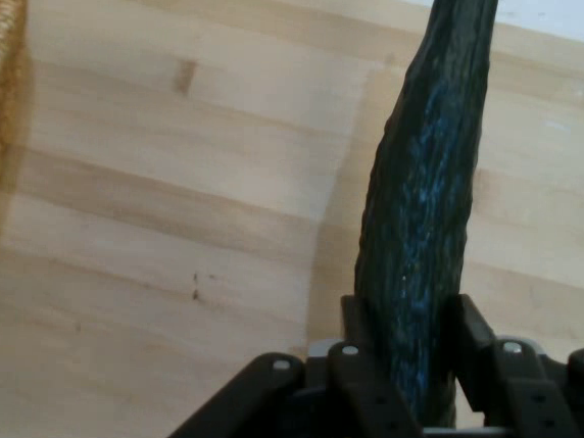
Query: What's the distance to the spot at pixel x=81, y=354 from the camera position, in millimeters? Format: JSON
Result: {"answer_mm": 257}
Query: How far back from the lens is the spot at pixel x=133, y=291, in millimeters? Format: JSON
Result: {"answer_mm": 269}
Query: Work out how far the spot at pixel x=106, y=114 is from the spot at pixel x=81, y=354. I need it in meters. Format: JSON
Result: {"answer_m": 0.117}
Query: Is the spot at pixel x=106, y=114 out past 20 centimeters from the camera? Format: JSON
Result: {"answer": true}
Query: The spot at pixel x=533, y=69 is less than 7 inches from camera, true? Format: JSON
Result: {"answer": false}
